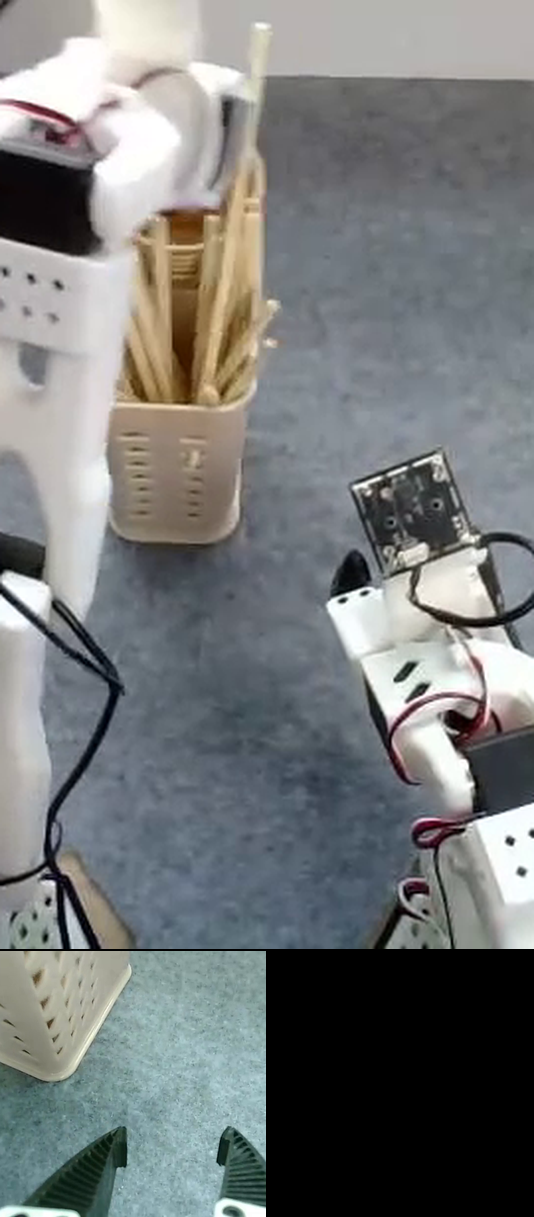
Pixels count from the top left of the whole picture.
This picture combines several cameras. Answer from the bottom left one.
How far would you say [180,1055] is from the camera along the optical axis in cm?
21.4

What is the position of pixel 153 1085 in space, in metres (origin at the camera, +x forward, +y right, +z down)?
(0.200, 0.017, 0.001)

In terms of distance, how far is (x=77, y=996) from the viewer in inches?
6.54

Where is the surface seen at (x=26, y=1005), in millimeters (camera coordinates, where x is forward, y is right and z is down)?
(126, -52, -38)

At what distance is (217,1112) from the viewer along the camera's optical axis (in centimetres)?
19.4

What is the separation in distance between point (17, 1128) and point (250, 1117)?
17.4cm

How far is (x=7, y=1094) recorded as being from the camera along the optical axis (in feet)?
0.614

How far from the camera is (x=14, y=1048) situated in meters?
0.169

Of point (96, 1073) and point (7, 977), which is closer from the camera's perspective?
point (7, 977)

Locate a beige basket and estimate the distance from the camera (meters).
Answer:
(46, 1006), 0.136 meters

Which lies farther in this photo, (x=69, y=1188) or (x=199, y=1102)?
(x=199, y=1102)

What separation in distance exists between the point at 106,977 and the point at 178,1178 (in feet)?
0.540

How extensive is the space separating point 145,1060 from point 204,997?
0.317 ft

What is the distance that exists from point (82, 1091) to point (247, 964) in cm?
22.9

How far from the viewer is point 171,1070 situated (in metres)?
0.207

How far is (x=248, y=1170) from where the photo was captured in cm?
8.9

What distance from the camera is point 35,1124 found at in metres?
0.180

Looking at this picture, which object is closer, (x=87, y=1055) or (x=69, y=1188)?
(x=69, y=1188)
